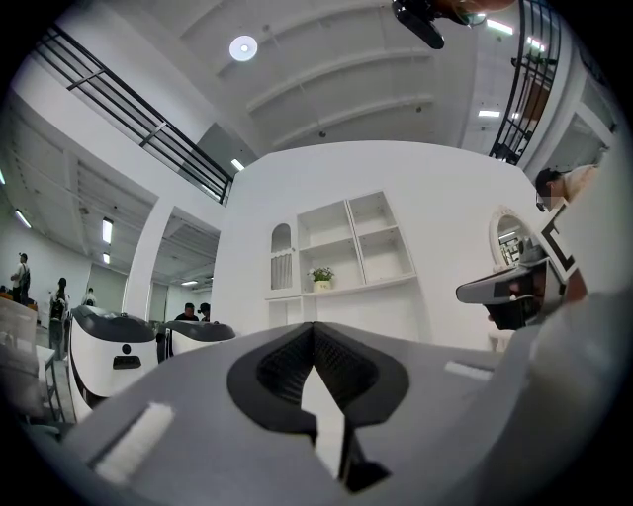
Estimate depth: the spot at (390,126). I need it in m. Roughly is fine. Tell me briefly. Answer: I'd estimate 3.6 m.
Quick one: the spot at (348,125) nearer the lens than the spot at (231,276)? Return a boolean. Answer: False
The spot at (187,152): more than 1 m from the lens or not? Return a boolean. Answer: True
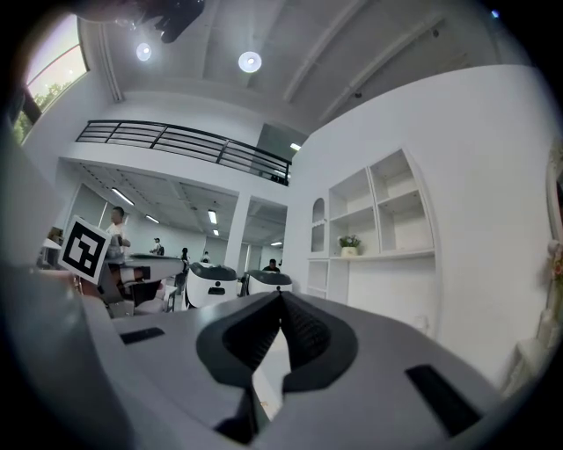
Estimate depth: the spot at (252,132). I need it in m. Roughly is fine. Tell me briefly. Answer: I'd estimate 3.2 m.
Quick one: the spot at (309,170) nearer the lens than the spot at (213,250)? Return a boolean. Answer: True
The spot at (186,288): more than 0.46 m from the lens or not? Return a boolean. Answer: True
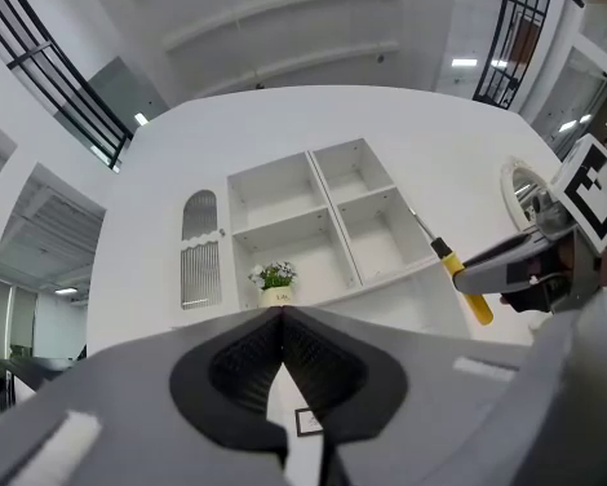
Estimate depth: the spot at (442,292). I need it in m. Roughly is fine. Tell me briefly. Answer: I'd estimate 0.6 m.
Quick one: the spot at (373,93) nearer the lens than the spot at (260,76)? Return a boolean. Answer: True
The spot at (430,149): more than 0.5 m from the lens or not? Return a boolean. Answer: True
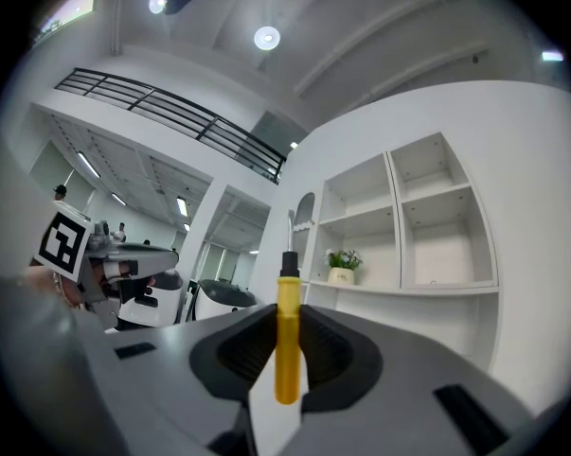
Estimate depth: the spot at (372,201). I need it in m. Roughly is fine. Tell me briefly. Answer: I'd estimate 0.8 m.
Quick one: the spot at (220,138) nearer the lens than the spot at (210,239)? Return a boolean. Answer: True
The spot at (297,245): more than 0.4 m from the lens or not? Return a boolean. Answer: True
